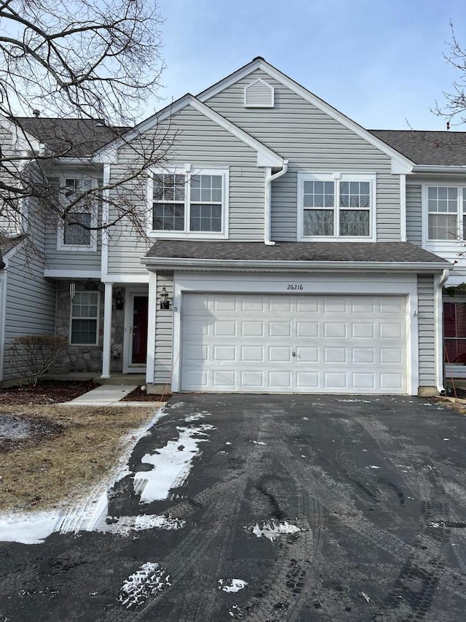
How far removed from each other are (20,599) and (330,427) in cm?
487

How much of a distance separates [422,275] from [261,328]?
12.3 feet

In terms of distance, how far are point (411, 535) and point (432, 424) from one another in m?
4.04

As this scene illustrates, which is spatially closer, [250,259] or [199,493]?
[199,493]

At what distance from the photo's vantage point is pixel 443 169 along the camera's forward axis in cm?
1166

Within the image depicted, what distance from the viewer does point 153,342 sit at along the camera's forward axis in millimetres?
9633

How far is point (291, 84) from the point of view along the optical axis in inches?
469

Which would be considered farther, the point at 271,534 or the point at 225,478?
the point at 225,478

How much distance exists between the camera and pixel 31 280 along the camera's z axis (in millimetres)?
11234

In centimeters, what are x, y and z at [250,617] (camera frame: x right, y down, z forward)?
(9, 167, 240)

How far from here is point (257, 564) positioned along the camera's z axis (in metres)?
2.92

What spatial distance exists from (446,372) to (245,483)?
10328 millimetres

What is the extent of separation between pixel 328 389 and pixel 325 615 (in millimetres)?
7491

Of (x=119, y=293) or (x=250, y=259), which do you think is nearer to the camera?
(x=250, y=259)

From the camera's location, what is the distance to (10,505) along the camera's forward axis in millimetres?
3746

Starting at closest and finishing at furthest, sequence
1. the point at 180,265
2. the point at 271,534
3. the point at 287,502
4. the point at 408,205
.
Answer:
the point at 271,534 → the point at 287,502 → the point at 180,265 → the point at 408,205

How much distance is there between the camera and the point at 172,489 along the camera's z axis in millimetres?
4184

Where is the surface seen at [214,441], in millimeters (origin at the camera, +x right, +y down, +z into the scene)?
(-242, 1698, 5750)

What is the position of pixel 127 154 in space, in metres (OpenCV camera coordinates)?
(-2.66, -3.94, 11.10)

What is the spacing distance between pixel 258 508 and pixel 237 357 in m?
5.96

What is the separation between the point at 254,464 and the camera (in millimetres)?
4883

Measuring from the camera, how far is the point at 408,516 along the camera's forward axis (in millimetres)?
3699

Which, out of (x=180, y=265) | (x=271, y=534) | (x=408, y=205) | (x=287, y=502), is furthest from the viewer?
(x=408, y=205)
